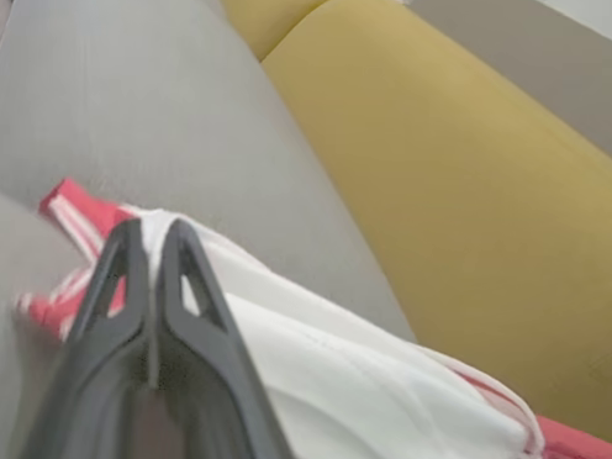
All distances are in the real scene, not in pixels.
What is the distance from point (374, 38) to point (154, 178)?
934 millimetres

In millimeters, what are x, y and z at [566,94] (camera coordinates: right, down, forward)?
(511, -276, 1360)

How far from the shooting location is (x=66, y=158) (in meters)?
0.495

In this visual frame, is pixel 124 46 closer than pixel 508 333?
Yes

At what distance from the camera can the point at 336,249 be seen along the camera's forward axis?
0.751m

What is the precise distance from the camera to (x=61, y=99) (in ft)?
1.867

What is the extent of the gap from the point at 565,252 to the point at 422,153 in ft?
0.999

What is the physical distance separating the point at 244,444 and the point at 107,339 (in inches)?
0.92

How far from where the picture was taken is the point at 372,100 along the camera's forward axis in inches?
48.55

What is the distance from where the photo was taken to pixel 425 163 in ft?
3.487

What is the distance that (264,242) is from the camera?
0.608 metres

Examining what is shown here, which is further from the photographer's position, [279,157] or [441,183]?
[441,183]

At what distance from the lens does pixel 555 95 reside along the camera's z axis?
4.528 ft

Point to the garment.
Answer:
[383,425]

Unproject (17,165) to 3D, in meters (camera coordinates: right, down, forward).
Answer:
(-0.260, -0.057, 0.509)

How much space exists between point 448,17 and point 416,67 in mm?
588

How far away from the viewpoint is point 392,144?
112.8cm
